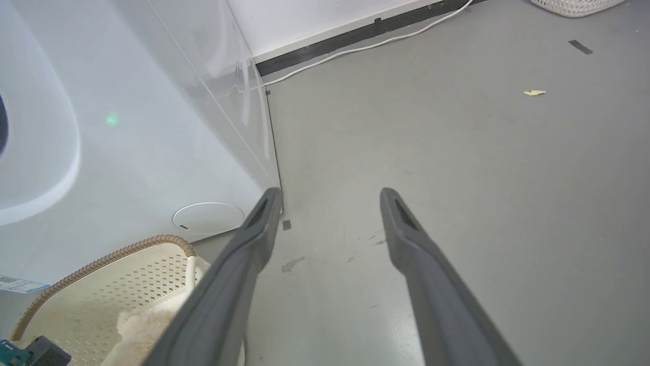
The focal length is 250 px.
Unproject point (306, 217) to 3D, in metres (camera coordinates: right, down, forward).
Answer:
(-0.031, 0.075, 0.496)

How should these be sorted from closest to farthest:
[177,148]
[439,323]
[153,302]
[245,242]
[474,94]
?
1. [439,323]
2. [245,242]
3. [177,148]
4. [153,302]
5. [474,94]

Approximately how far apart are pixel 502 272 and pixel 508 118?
1.094 ft

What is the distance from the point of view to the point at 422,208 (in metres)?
0.457

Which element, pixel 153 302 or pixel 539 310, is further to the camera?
pixel 153 302

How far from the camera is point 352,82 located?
0.688 meters

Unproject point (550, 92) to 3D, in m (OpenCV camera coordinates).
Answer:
(0.500, -0.191, 0.522)

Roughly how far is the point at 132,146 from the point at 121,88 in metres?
0.076

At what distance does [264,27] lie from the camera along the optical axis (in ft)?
2.296

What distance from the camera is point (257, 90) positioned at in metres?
0.623

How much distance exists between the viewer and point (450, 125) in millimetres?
541

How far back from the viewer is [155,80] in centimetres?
22.3

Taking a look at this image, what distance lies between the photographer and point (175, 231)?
0.431 meters

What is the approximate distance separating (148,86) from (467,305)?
0.930ft

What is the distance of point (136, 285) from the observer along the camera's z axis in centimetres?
40.6

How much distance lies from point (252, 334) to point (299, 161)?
34.9cm

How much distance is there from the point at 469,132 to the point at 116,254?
0.670m

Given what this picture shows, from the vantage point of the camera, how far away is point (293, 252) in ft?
1.513

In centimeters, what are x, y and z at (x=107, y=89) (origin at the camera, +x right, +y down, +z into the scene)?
(-19.5, -8.2, 22.0)

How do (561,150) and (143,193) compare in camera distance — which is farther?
(561,150)

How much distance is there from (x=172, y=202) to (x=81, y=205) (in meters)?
0.113

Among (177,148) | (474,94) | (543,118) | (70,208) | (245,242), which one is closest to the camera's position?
(245,242)

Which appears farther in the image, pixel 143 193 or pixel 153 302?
pixel 153 302
